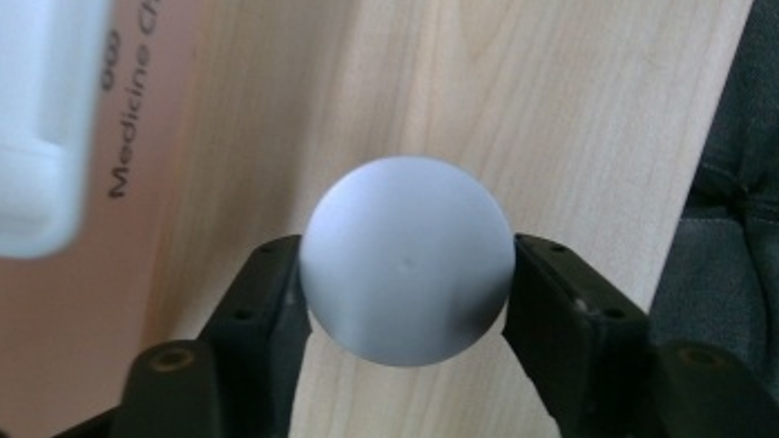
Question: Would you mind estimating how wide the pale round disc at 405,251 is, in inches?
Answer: A grasp on the pale round disc at 405,251 requires a jaw opening of about 1.6 inches.

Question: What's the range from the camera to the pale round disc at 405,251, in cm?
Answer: Looking through the camera, the pale round disc at 405,251 is about 9.0 centimetres away.

